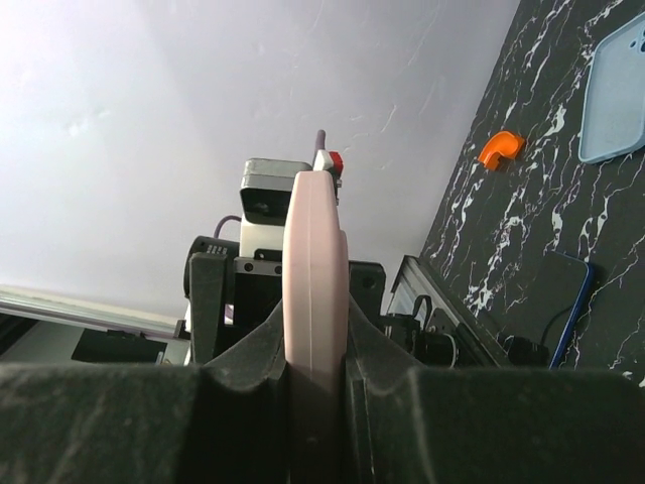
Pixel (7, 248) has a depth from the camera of 80.6 centimetres.
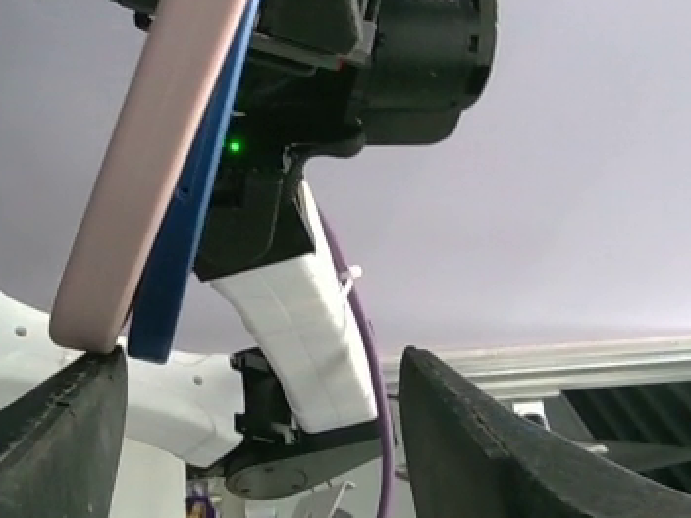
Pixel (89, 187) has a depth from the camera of 68.4 centimetres.
